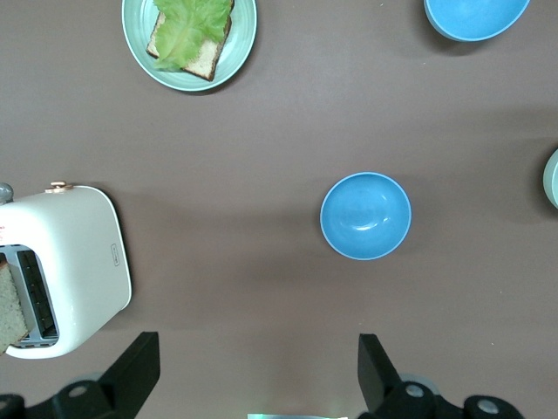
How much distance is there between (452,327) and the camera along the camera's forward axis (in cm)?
58.4

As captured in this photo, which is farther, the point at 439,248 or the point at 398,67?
the point at 439,248

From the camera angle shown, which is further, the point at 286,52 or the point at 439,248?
the point at 439,248

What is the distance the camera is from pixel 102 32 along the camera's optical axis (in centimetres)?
51.8

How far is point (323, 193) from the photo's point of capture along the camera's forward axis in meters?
0.549

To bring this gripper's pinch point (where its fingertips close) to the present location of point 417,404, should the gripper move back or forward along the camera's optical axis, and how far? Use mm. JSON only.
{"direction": "back", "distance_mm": 67}

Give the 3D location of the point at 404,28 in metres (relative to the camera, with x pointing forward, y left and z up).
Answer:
(0.486, -0.179, 0.268)

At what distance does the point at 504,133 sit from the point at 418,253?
22.3cm

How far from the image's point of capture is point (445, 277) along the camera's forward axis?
1.853 ft

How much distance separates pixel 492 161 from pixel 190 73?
483 millimetres

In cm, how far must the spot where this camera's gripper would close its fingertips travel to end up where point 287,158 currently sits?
40.5

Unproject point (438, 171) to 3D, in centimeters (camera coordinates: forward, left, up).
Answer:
(52.7, -24.6, 6.6)

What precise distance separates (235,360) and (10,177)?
516 millimetres

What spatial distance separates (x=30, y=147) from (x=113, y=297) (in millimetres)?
292

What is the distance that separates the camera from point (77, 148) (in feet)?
1.845

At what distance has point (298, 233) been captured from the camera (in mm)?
567

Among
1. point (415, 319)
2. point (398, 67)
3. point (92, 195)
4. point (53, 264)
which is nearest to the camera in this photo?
point (53, 264)

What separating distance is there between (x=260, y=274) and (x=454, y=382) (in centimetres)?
40.5

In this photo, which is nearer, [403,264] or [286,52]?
[286,52]

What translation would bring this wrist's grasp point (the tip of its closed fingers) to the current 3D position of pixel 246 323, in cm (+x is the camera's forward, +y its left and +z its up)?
(44.8, 5.4, -13.7)

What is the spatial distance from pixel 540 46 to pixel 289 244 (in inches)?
18.42

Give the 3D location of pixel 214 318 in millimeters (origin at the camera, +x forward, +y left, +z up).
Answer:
(615, 122, -191)

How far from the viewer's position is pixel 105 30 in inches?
20.34

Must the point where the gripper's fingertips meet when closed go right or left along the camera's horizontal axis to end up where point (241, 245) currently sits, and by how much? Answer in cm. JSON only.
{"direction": "left", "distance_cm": 5.8}

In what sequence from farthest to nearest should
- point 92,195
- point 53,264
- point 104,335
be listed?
point 104,335, point 92,195, point 53,264

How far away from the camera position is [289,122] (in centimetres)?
52.8

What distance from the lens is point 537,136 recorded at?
1.655ft
